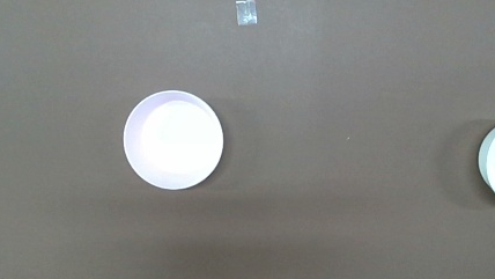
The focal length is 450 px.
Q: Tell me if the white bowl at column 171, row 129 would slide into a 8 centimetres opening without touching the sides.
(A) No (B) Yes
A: A
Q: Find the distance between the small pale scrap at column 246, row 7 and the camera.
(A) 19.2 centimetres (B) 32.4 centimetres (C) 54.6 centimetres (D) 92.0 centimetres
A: C
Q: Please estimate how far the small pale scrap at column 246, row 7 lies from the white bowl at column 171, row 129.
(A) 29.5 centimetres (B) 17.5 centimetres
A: B
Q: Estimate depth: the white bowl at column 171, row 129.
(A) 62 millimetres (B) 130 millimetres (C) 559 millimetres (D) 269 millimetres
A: C
